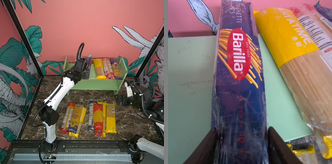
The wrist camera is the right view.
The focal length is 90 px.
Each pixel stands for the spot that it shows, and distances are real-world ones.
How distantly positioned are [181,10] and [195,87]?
263 millimetres

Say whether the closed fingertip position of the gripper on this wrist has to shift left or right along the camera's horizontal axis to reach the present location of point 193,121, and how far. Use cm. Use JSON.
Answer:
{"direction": "left", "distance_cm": 6.7}

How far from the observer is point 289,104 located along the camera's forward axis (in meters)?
0.16

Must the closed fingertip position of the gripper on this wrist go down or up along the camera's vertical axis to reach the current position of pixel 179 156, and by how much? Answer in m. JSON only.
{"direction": "down", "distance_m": 0.033}

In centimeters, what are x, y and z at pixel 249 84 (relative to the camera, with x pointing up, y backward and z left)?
(-0.2, -9.3, 0.1)

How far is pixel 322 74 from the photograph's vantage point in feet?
0.46

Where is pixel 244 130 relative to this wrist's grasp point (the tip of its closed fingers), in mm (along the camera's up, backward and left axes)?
(10, 17, -4)

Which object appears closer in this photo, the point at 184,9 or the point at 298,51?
the point at 298,51

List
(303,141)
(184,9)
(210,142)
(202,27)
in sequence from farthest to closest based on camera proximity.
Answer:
(303,141) → (202,27) → (184,9) → (210,142)

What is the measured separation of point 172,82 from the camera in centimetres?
13.1

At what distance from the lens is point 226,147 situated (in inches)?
2.87

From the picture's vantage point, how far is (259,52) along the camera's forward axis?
0.12 meters

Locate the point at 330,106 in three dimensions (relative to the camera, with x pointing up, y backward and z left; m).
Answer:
(-0.028, -0.125, -0.099)

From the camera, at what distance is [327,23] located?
0.656 ft

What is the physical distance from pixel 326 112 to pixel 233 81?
0.12 m

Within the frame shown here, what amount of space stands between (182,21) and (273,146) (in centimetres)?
38.3

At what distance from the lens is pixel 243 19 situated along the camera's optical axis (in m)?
0.13

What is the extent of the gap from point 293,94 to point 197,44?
0.19 meters

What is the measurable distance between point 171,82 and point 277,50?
18.1 centimetres

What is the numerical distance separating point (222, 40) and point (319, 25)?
0.20 metres

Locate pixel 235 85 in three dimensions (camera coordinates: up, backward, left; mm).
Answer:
(-3, -90, 15)

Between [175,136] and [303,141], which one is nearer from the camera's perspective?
[175,136]

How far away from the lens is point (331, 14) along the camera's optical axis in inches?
9.24

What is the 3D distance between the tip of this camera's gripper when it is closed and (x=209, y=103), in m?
0.07

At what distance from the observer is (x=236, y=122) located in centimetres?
8.0

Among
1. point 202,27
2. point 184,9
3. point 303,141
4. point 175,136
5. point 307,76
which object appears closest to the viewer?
point 175,136

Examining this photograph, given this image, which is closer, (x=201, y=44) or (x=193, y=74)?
(x=193, y=74)
